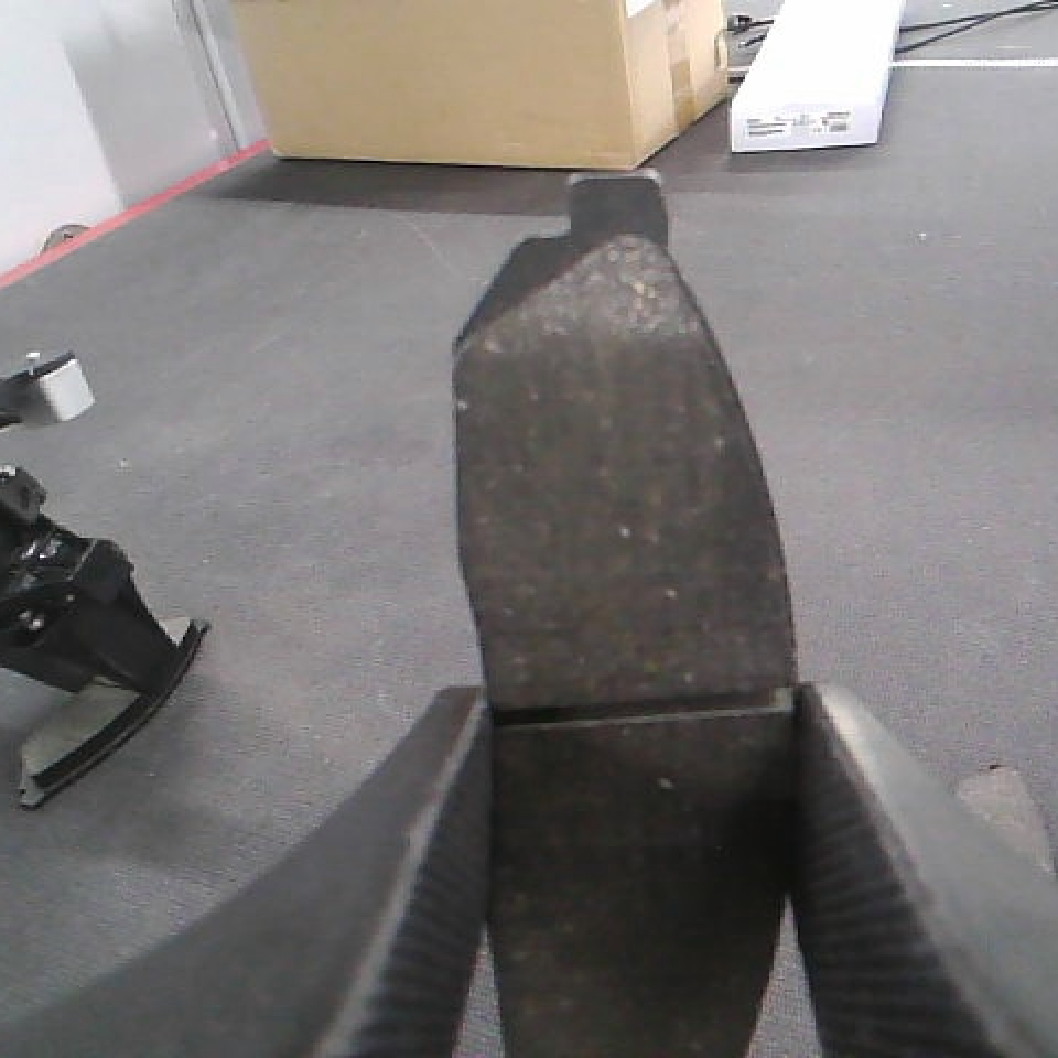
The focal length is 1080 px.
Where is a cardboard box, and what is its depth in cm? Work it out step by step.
Position in the image: (474, 82)
Edge pixels: (256, 84), (724, 84)
Span in the image = 724 - 256 = 468 px
Physical span: about 50.2 cm
Depth = focal length * physical span / span in the image = 1080 * 50.2 / 468 = 115.8 cm
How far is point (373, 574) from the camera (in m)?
0.567
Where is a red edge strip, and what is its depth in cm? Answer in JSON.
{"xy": [38, 263], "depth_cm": 105.4}
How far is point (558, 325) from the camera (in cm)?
11.8
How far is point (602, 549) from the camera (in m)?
0.118
